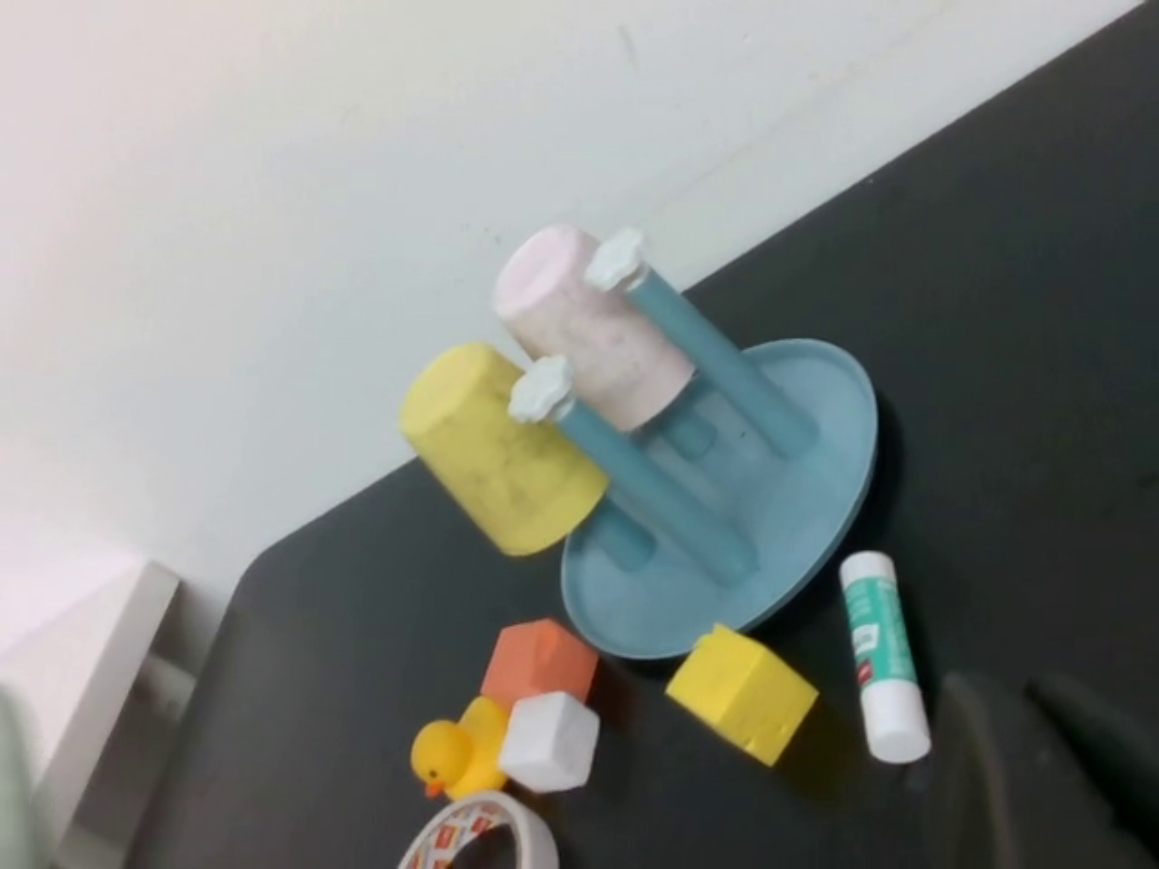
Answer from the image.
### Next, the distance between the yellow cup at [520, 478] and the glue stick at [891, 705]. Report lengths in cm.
15

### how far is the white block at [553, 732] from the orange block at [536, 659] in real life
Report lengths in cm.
3

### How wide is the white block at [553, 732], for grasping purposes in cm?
3

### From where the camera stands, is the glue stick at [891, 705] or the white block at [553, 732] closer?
glue stick

